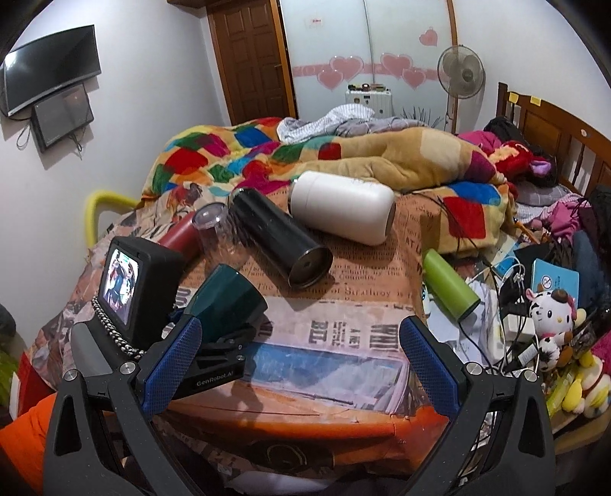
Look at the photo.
By my estimate, the spot at pixel column 196, row 308 is 0.22 m from the camera.
Of the spot at pixel column 150, row 79 and the spot at pixel column 173, row 145, the one in front from the camera's view is the spot at pixel column 173, row 145.
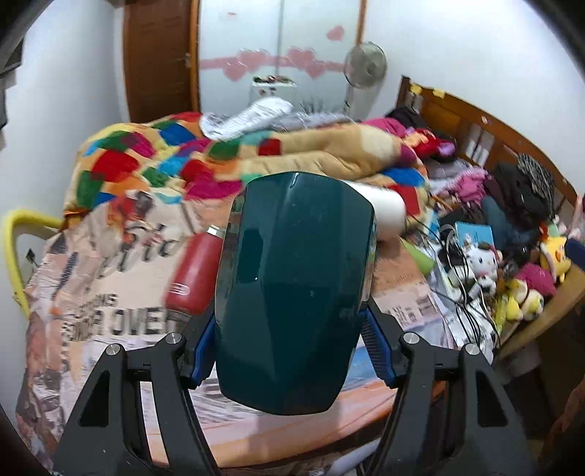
By my estimate, the spot at pixel column 195, row 248 is 0.26 m from the camera.
Of the spot at pixel column 107, row 162 and the spot at pixel column 308, row 281, the one in front from the camera's view is the spot at pixel column 308, row 281.
